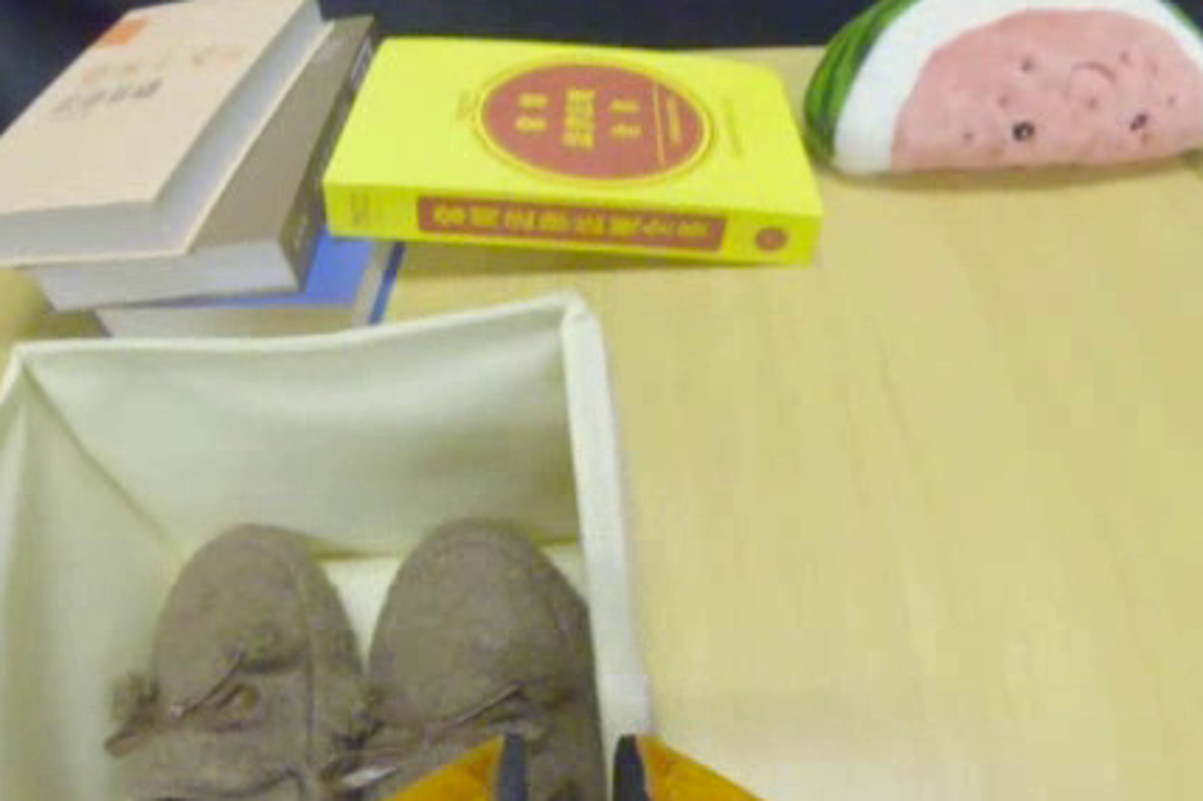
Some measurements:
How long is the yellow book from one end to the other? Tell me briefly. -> 26.7 centimetres end to end.
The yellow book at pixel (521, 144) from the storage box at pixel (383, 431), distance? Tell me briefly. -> That's roughly 26.5 centimetres.
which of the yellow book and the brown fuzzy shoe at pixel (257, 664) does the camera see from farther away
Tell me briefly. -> The yellow book sits farther back.
